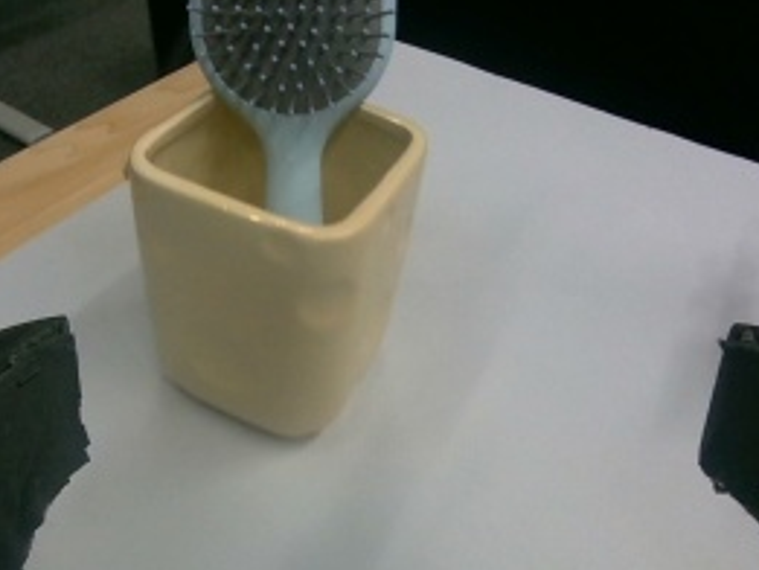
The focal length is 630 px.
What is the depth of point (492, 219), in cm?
38.0
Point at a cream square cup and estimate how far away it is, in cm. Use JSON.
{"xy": [268, 286], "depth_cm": 19.5}
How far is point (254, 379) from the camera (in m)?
0.231
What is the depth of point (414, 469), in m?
0.258
